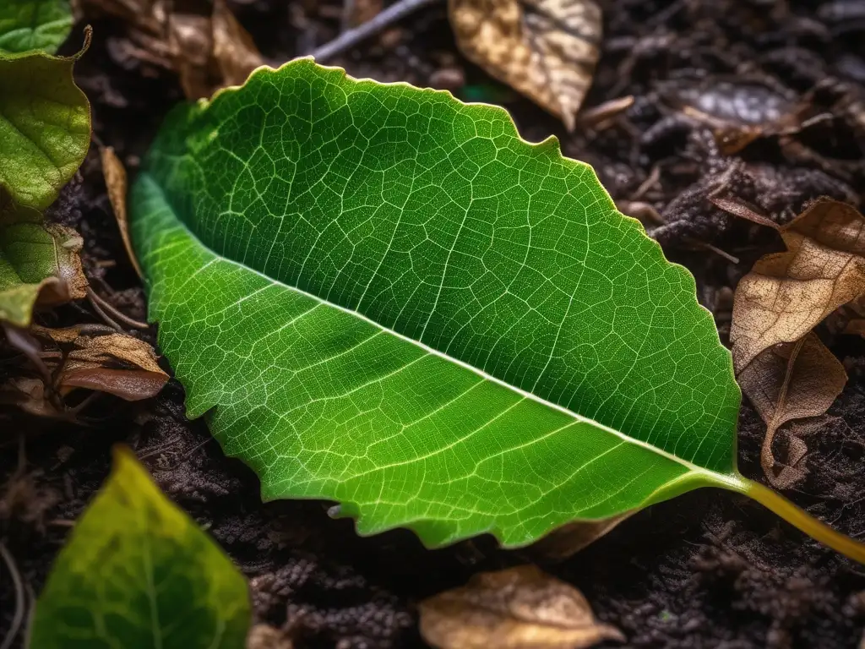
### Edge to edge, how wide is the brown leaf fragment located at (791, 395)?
I'd put it at 1.1 centimeters.

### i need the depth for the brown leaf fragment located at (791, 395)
Maybe 12.4 centimeters.

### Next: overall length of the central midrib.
7.6 centimeters.

